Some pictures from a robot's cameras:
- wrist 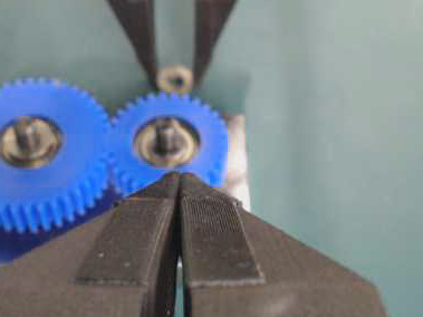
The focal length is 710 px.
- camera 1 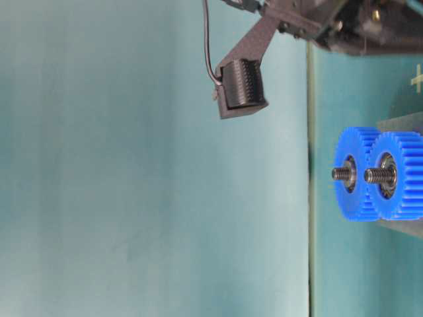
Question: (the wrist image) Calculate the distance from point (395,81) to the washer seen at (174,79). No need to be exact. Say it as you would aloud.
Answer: one hundred thirty-three millimetres

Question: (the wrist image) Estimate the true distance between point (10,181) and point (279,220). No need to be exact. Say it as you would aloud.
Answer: one hundred thirty-seven millimetres

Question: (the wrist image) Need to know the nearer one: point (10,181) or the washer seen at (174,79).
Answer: point (10,181)

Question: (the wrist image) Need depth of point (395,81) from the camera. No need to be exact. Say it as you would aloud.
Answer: four hundred thirty-one millimetres

